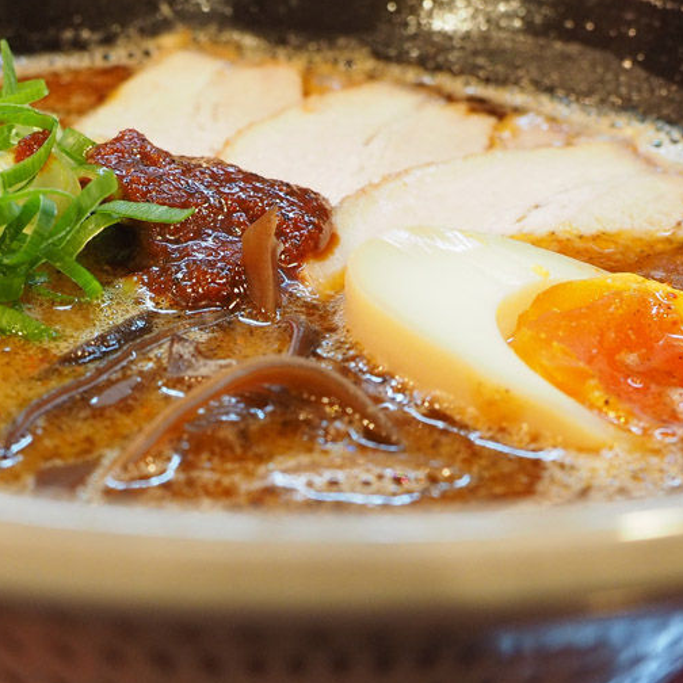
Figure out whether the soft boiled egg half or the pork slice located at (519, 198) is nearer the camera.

The soft boiled egg half.

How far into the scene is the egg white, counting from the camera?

20.8 centimetres.

